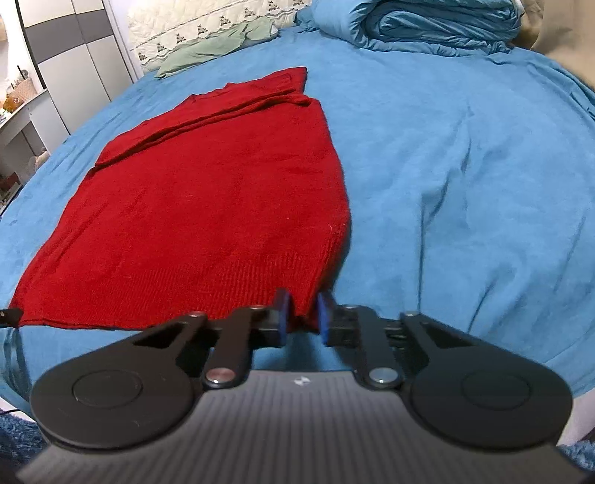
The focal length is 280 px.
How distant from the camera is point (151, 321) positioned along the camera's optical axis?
155mm

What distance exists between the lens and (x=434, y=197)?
0.638 feet

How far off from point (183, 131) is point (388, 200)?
0.361 metres

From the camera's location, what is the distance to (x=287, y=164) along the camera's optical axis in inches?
10.29

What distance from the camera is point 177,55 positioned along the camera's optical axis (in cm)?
115.5

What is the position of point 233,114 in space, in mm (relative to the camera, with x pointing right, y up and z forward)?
(-107, 193, 396)

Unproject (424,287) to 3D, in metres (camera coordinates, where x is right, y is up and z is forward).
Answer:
(0.070, -0.028, 0.148)

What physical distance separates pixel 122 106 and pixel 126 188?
998 millimetres

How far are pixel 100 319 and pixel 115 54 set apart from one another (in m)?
2.084

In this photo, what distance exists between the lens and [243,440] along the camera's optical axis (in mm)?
40

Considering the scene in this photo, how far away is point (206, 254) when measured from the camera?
0.184 metres

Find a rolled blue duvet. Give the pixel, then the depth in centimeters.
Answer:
(439, 22), 46.4 centimeters

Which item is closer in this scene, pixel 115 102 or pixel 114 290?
pixel 114 290

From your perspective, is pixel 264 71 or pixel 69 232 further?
pixel 264 71

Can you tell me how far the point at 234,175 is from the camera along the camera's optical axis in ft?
0.884

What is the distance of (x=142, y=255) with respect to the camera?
8.37 inches

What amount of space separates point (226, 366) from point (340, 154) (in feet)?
0.777

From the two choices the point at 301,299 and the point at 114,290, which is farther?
the point at 114,290

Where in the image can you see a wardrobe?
(74, 56)
